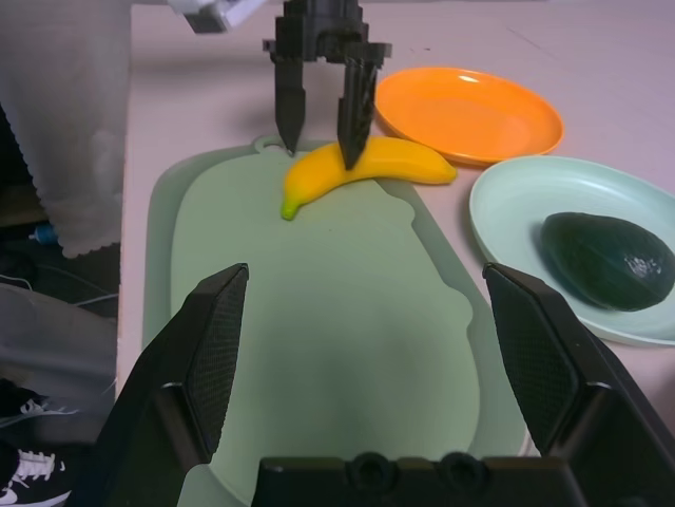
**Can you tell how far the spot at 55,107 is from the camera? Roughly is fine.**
93 cm

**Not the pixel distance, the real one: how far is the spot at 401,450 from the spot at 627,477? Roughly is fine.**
15 cm

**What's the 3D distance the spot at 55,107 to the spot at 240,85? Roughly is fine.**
72 cm

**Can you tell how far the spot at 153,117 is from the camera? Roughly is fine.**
41 cm

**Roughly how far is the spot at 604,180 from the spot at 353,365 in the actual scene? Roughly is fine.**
29 cm

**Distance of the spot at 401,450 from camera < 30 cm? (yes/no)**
Yes

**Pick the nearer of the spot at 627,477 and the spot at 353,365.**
The spot at 627,477

